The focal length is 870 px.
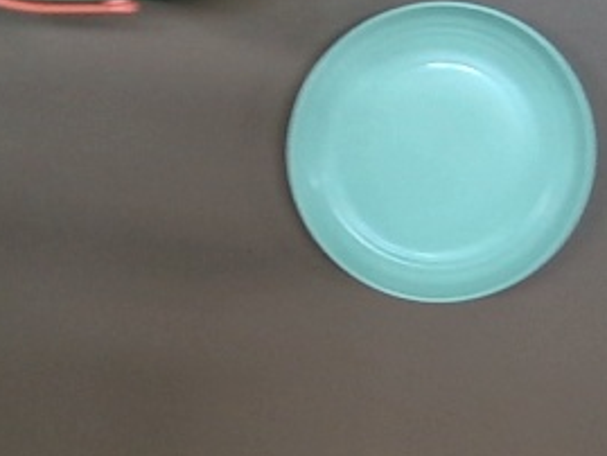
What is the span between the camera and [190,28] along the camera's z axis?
0.589 m

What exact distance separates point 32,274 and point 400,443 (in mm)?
299

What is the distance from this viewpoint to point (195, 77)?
1.957 ft

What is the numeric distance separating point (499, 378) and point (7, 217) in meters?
0.374

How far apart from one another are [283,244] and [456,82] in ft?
0.540

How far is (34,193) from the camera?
0.632 m

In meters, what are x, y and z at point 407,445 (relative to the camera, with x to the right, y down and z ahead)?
(0.078, 0.164, 0.644)

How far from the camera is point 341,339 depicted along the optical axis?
629mm

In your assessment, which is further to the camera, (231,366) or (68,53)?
(231,366)

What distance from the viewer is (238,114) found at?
0.598 meters

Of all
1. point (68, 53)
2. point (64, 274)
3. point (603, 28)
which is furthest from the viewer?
point (64, 274)

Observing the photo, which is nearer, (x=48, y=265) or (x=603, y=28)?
(x=603, y=28)

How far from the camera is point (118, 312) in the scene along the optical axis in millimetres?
647

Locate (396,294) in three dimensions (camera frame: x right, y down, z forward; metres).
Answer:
(0.064, 0.046, 0.597)

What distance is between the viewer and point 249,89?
1.946 ft

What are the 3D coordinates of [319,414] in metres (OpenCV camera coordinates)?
(0.012, 0.139, 0.646)

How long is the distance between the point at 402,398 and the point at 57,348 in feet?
0.856

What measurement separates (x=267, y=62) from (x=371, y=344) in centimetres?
21.2

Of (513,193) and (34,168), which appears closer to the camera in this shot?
(513,193)

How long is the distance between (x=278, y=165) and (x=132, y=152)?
4.07 inches

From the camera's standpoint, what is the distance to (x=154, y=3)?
58.8 centimetres

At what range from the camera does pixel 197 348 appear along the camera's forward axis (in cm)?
64.6

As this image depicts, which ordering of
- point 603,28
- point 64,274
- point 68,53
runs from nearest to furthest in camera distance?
point 603,28 → point 68,53 → point 64,274
